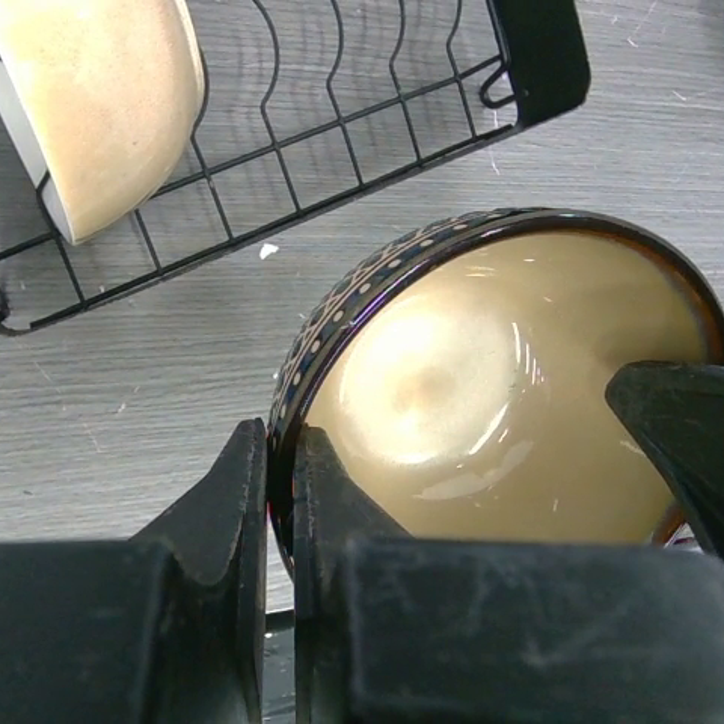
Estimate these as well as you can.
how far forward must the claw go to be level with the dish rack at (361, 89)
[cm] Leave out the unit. 23.2
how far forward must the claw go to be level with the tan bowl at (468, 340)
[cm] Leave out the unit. 3.7
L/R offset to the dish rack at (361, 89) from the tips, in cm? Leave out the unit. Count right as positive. 3.9
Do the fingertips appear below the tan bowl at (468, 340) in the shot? Yes.
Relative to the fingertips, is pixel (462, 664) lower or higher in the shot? Lower.
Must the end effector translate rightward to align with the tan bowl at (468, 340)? Yes.
